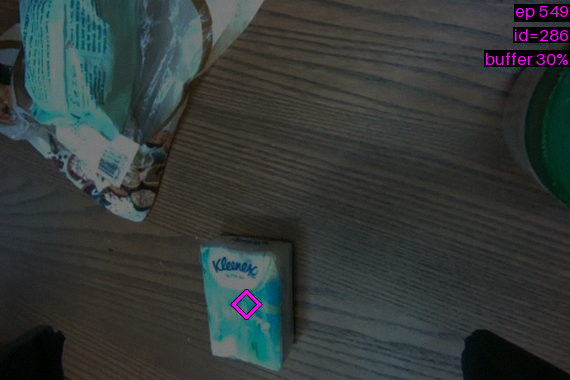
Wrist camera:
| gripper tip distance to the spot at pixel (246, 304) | 0.14 metres |
